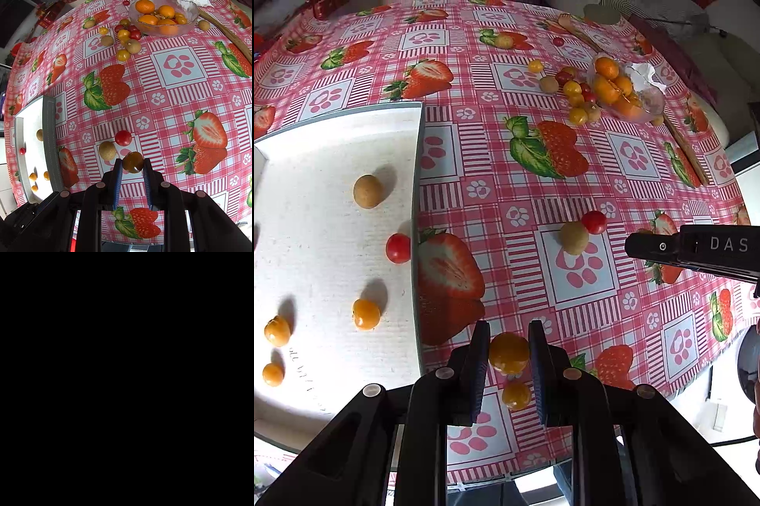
How far does the dark brownish-green tomato at (133, 162) sit from point (189, 108)?
[1] 150 millimeters
[2] 104 millimeters
2

Along the optical axis, what's the offset from the dark brownish-green tomato at (133, 162) to the red tomato at (123, 137)?
[1] 23 millimeters
[2] 44 millimeters
[3] 84 millimeters
[4] 12 millimeters
2

Which has the larger depth value, point (54, 104) or point (189, 108)?
[1] point (189, 108)
[2] point (54, 104)
2

I want to know how far the strawberry-print cloth at (179, 65) is from the camera.
[1] 257 millimeters
[2] 152 millimeters
2

whats closer to the camera point (159, 120) or point (44, 143)
[1] point (159, 120)
[2] point (44, 143)
1

I need the depth offset of point (81, 76) relative to point (181, 161), please.
[1] 65 millimeters
[2] 293 millimeters
[3] 138 millimeters
[4] 625 millimeters
1

From this vantage point, how far off is the loose longan at (107, 150)?
[1] 157 millimeters
[2] 233 millimeters
1

